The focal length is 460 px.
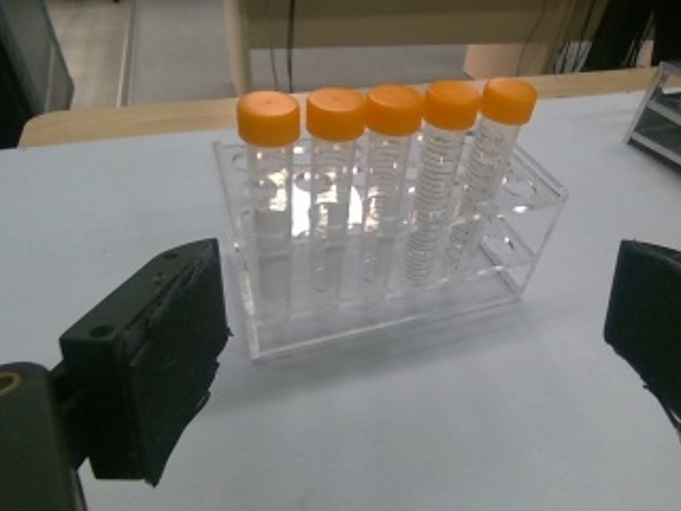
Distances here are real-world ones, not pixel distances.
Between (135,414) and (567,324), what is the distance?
0.782 feet

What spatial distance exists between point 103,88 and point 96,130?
1.854 meters

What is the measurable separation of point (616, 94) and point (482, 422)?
17.80 inches

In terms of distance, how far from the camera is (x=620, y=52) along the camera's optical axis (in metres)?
1.365

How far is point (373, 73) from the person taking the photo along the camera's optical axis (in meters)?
2.264

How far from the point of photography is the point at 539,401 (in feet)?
0.695

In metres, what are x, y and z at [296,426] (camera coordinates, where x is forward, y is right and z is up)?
(0.200, -0.018, -0.074)

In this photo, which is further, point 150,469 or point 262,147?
point 262,147

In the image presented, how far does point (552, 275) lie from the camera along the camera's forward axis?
10.85 inches

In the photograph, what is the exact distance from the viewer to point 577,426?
203 mm

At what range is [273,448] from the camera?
0.192 metres

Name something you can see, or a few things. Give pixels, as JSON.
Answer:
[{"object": "clear rack", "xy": [396, 288]}]

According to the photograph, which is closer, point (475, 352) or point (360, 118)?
point (360, 118)

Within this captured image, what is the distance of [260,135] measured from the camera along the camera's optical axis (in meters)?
0.152

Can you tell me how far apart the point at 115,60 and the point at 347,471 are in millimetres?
2492

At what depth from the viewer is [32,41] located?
140.4cm

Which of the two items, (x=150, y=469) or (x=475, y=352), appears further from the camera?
(x=475, y=352)

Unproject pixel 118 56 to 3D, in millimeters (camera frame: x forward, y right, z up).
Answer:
(2244, -1050, 944)
